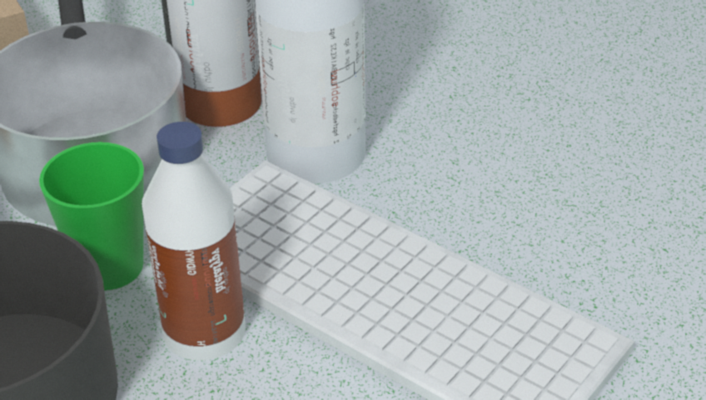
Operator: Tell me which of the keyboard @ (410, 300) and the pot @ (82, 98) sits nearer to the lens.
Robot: keyboard
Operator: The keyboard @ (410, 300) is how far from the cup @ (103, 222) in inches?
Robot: 9.3
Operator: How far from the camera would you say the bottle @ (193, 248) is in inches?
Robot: 34.8
